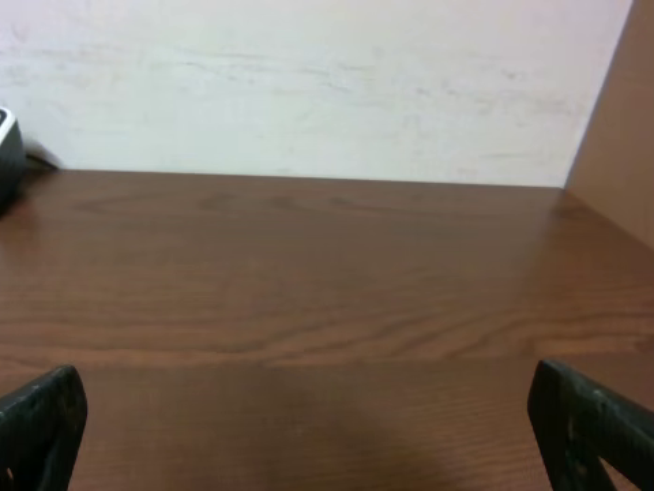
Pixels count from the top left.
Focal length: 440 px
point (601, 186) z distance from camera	65 centimeters
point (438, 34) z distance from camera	57 centimeters
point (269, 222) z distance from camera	50 centimeters
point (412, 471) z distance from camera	26 centimeters
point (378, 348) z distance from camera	35 centimeters
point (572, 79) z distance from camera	64 centimeters
